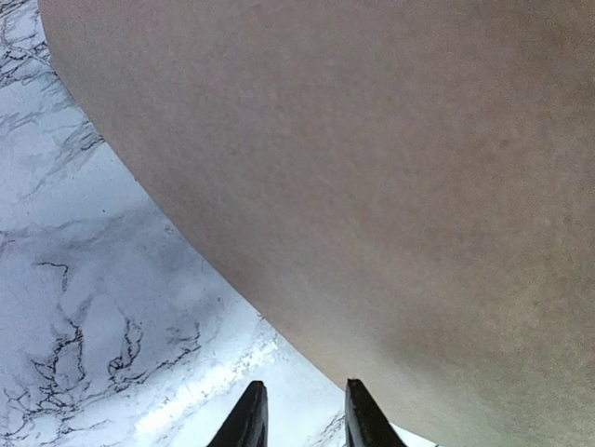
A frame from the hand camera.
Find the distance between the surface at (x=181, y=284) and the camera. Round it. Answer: 13 centimetres
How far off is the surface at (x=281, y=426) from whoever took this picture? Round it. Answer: 15 centimetres
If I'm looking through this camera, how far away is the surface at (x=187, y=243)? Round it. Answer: 13 centimetres
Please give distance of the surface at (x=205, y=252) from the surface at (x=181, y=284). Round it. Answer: 2 centimetres
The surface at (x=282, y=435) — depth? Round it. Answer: 15 centimetres
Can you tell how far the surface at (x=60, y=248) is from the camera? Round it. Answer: 11 centimetres
